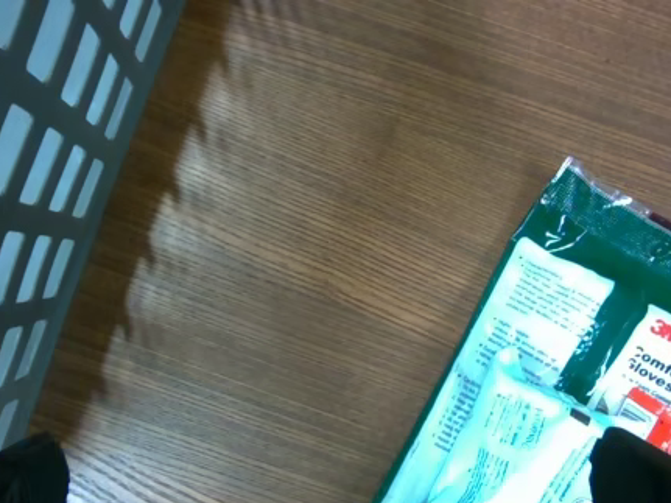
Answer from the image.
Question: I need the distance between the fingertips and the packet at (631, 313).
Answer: 22 cm

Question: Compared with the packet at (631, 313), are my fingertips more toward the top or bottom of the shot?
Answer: bottom

